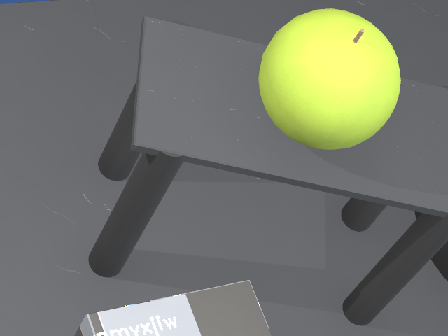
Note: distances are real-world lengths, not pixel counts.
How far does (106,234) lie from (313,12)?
0.204 meters

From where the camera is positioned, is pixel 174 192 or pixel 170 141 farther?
pixel 174 192

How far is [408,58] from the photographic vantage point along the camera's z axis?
1.119 metres

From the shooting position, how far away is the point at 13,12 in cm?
101.2

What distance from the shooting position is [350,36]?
0.784 metres

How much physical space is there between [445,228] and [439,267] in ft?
0.541

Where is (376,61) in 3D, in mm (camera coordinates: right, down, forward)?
(87, -61, 784)

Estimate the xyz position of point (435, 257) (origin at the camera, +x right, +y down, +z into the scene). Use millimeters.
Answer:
(156, 66, 1013)

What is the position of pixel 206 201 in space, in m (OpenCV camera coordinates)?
(-0.013, 0.024, 0.980)

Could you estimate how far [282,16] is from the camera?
109.8 centimetres

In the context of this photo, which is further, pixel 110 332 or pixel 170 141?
pixel 170 141

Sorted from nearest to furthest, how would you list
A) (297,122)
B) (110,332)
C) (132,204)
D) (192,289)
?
(110,332)
(297,122)
(132,204)
(192,289)

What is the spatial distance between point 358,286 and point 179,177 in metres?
0.150

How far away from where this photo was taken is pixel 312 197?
1.013 metres

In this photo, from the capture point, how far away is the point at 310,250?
0.987 metres

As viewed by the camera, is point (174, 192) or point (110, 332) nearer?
point (110, 332)

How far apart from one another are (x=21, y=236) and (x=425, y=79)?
0.377 meters

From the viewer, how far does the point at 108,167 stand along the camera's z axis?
0.953 m

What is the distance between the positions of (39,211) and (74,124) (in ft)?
0.258

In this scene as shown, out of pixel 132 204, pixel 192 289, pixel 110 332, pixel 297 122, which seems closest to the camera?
pixel 110 332

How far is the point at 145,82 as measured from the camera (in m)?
0.817

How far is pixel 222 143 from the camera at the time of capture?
2.666ft

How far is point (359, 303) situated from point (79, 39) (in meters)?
0.285
